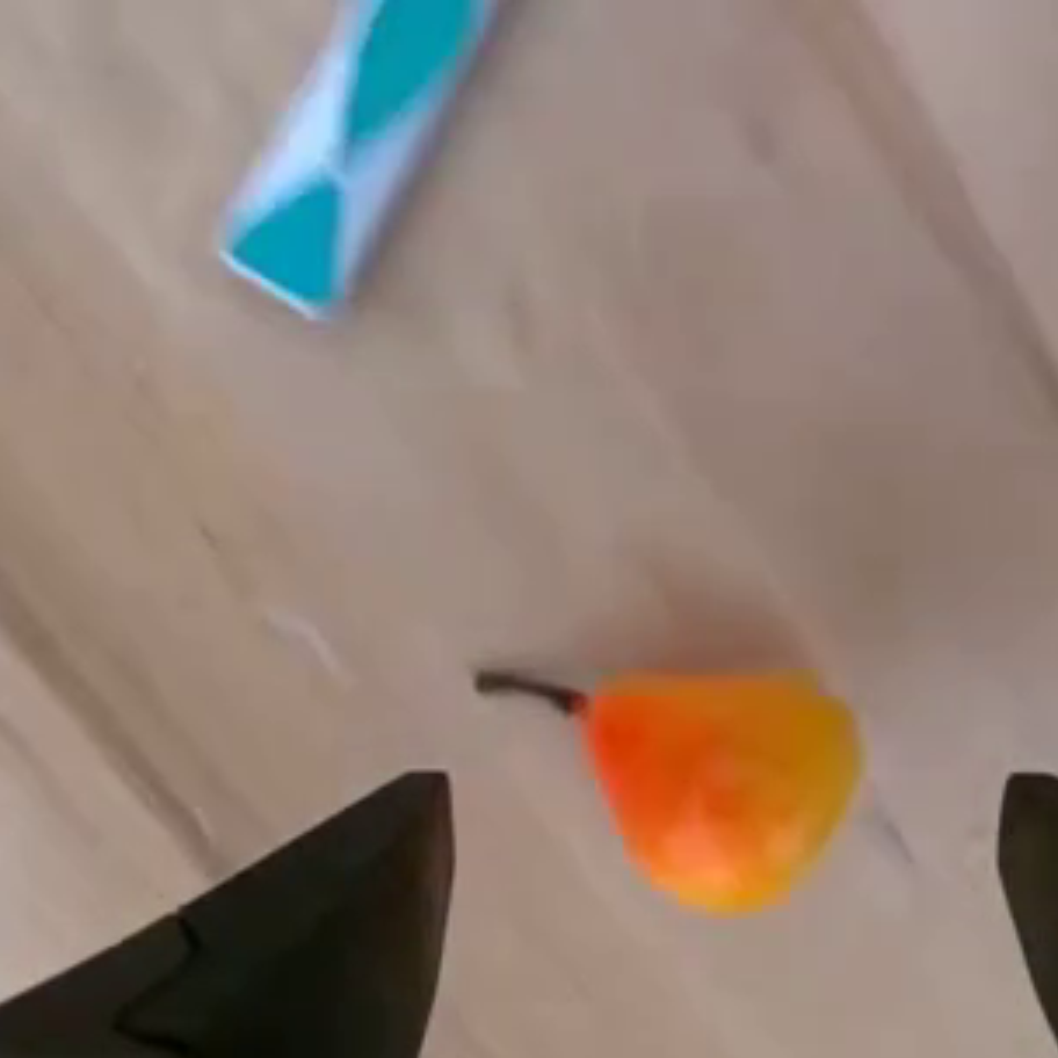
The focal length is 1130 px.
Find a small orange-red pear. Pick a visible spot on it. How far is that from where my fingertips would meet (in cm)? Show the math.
Where the fingertips would meet: pixel (737, 833), depth ~ 11.0 cm
Small orange-red pear: pixel (729, 749), depth ~ 13.2 cm
Ahead = object depth - fingertip depth = 13.2 - 11.0 = 2.2 cm
Right of the fingertips ~ 0.1 cm
Down from the fingertips ~ -0.6 cm
Distance = sqrt(ahead**2 + right**2 + down**2) = sqrt(2.2**2 + 0.1**2 + (-0.6)**2) = 2.3 cm
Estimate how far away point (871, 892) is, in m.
0.164
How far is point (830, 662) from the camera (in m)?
0.154
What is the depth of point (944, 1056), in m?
0.171
